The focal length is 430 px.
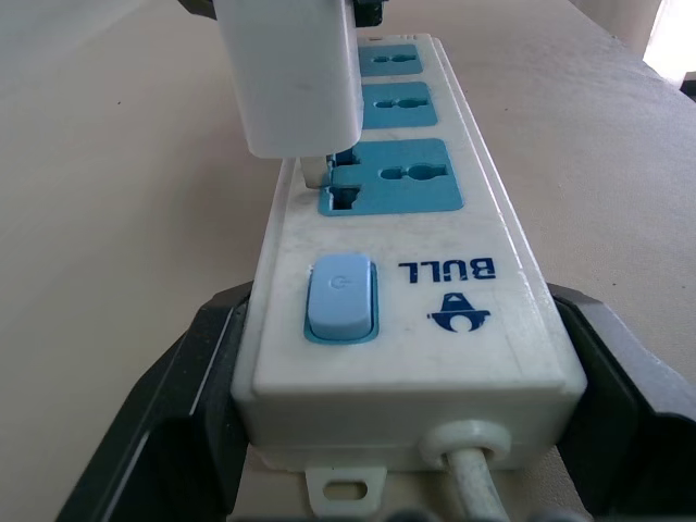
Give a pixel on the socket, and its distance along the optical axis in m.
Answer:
(393, 175), 0.110 m

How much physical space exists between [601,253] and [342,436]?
0.096m

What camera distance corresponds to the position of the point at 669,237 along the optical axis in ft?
0.416

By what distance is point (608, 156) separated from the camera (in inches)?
6.31

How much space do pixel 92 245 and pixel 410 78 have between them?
0.122 metres

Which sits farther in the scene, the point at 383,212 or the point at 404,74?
the point at 404,74

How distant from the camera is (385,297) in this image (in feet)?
0.256

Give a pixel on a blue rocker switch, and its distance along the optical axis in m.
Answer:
(340, 296), 0.074 m

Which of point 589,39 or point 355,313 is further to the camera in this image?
point 589,39

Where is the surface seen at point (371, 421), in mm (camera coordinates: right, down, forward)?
(4, 26, 71)

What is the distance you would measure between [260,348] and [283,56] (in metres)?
0.049

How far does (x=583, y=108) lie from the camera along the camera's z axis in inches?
7.38

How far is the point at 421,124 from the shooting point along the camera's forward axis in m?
0.126

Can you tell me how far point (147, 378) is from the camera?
64 millimetres

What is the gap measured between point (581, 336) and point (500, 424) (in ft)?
0.065

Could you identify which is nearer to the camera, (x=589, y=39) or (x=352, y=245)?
(x=352, y=245)

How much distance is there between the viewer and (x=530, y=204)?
0.142 meters

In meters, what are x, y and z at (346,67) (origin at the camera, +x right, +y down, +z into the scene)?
(0.000, -0.035, 0.076)

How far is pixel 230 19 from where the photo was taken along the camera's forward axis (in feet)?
0.224
